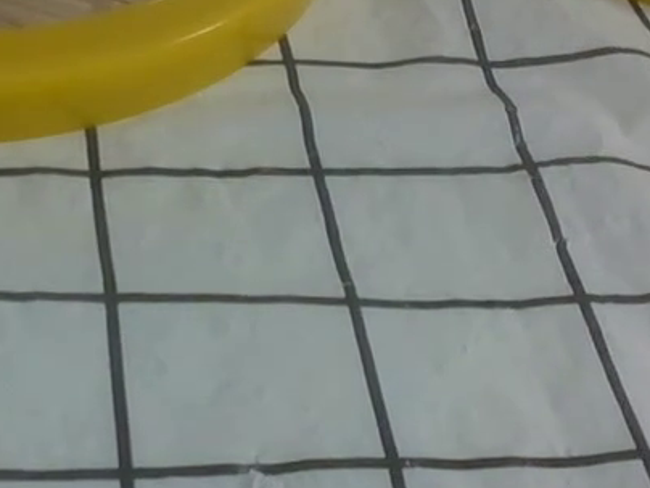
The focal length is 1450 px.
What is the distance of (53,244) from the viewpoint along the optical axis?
27.9 cm

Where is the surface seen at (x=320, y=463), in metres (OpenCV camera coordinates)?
(-0.001, 0.038, 0.253)

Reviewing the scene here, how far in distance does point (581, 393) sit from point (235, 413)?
0.219 ft

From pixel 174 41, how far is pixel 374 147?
0.160 feet

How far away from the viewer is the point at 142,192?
294 millimetres

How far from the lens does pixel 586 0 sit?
37.3 centimetres

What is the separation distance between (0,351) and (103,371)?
1.9 centimetres

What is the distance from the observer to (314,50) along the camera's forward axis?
13.34 inches

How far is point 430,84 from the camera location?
0.337 metres

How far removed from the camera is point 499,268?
298 mm

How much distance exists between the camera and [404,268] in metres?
0.292

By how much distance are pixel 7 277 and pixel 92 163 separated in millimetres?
38

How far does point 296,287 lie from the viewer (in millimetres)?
283

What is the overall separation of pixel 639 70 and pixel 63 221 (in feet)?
0.488

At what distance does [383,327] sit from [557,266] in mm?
43

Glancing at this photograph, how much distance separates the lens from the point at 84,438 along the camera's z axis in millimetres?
247

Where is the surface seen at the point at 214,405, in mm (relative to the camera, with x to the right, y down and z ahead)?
(-20, 29, 258)

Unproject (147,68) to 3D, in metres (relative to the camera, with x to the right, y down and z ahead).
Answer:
(-0.037, -0.037, 0.306)
